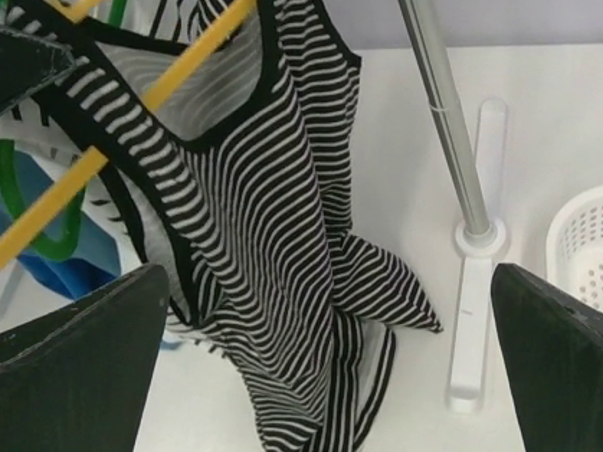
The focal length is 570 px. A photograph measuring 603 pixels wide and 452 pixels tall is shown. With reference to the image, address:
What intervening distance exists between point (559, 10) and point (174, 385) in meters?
0.654

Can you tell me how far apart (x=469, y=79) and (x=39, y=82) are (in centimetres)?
59.5

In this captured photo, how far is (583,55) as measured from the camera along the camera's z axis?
698 millimetres

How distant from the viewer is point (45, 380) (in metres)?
0.090

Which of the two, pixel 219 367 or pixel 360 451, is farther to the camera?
pixel 219 367

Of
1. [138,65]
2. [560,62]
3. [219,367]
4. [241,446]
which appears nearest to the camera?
[138,65]

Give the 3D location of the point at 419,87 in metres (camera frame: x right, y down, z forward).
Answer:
(0.162, -0.191, 0.757)

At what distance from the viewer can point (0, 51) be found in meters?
0.257

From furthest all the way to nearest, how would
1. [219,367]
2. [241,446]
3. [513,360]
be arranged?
[219,367]
[241,446]
[513,360]

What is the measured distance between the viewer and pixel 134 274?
5.24 inches

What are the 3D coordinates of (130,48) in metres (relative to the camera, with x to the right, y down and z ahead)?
(-0.095, -0.099, 0.316)

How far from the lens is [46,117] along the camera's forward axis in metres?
0.315

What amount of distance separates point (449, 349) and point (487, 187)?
0.191 metres

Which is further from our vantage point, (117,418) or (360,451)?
(360,451)

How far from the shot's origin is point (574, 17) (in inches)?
26.92

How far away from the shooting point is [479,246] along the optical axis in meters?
0.597

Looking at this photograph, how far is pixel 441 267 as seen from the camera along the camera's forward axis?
629mm

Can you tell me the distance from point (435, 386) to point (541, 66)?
0.435 m

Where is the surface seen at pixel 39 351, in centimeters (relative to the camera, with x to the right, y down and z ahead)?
(-4.0, 1.9, 9.0)

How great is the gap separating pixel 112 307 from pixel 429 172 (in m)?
0.613

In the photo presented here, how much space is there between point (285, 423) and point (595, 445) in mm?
494

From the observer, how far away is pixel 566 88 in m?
0.683

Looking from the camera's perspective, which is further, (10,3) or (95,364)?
(10,3)
